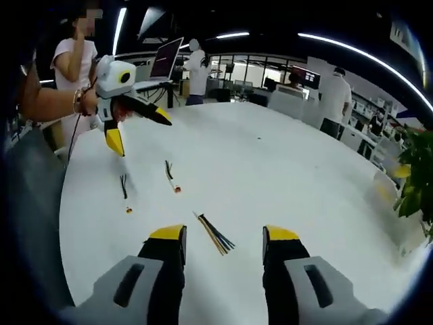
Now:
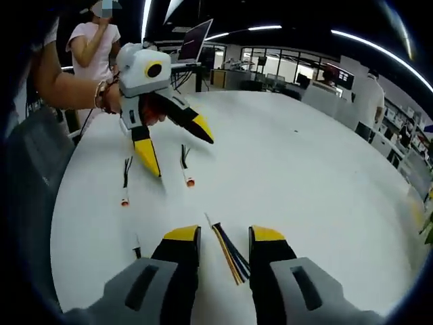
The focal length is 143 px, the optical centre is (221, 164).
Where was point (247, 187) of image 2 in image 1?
[220, 188]
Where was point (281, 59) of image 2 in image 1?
[248, 64]
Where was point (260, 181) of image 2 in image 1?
[229, 182]
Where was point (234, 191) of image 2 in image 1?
[210, 192]
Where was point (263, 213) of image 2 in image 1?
[234, 205]
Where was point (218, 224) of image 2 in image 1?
[202, 215]
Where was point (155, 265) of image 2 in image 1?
on the gripper
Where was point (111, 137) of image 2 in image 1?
[101, 157]
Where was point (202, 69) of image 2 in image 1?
[173, 85]
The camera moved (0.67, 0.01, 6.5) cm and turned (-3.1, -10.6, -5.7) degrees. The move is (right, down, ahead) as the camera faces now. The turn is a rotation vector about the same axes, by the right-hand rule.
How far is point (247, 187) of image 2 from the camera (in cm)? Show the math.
Match in image 1: (220, 188)
Lens distortion: small
Without the rotation = (220, 188) rotated by (3.1, 10.6, 5.7) degrees = (245, 181)
Shift in y = 181 - 187 = -6 px, too small to triangulate
Depth ≈ 19.2 cm
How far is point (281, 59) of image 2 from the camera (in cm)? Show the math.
Match in image 1: (248, 64)
Lens distortion: too large to triangulate
Depth ≈ 392.5 cm
